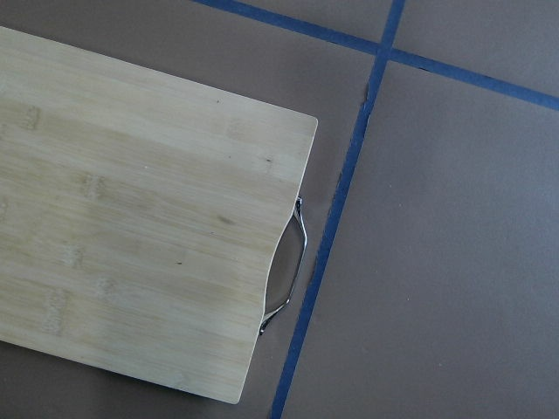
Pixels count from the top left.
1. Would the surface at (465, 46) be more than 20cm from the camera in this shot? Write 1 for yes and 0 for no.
1
